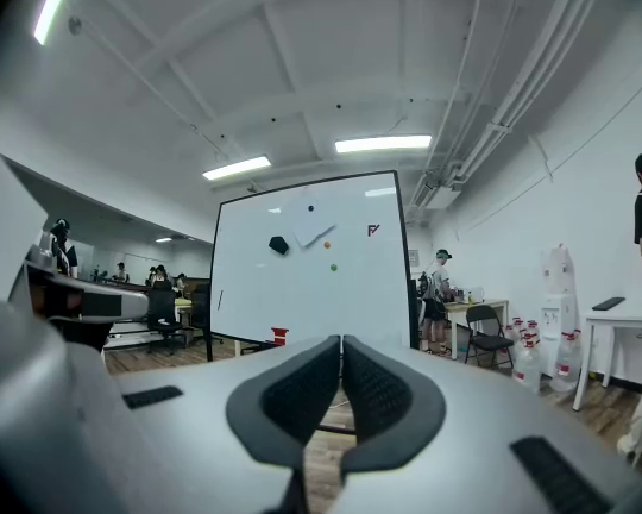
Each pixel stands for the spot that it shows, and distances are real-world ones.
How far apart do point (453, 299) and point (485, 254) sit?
1078 millimetres

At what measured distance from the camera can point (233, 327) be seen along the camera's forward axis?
3.332 ft

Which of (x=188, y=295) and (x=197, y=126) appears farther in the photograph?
(x=188, y=295)

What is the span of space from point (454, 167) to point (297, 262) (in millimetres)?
3282

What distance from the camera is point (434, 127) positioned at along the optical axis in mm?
2325

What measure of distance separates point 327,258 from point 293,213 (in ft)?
1.118

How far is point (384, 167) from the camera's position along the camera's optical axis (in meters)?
3.330

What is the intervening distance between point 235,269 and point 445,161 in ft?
12.649

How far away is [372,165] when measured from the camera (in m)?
3.352

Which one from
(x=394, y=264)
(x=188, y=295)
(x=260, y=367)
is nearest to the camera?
(x=260, y=367)

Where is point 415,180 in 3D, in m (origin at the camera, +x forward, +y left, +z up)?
(3.555, -2.143, 1.755)

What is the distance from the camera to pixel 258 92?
79.72 inches

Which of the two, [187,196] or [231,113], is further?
[187,196]

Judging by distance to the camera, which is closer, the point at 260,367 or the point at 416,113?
the point at 260,367

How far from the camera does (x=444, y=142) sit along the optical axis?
2.469m

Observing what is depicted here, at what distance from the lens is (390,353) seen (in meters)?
0.082

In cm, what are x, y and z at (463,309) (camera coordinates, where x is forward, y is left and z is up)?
(203.4, -196.7, -77.6)

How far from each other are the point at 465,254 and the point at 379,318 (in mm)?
3894

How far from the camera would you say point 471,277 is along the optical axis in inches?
120.00

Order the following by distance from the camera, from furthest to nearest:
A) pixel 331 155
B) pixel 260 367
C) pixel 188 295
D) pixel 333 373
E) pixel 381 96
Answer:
pixel 188 295 > pixel 331 155 > pixel 381 96 > pixel 333 373 > pixel 260 367

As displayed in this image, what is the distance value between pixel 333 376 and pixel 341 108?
328.6 centimetres

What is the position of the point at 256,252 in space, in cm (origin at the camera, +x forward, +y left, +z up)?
(104.4, 38.4, 2.2)

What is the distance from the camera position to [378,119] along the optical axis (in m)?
2.422
